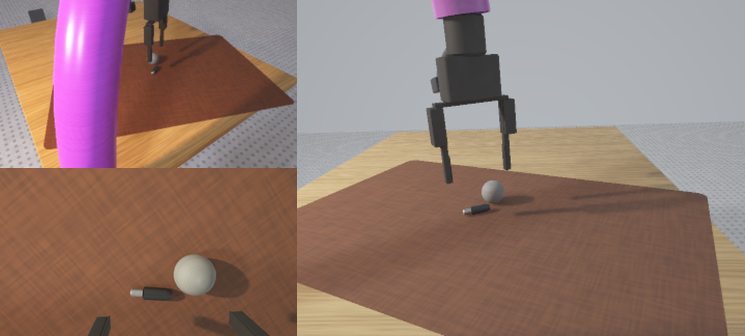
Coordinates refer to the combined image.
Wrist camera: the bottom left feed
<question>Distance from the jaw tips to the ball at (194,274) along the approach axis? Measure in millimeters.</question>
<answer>24 millimeters</answer>
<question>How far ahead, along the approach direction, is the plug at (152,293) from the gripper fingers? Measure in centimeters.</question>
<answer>4.9 centimeters</answer>
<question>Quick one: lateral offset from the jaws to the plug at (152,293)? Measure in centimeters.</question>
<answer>Left by 1.1 centimeters</answer>
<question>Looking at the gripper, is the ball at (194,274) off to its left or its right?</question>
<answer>Right</answer>
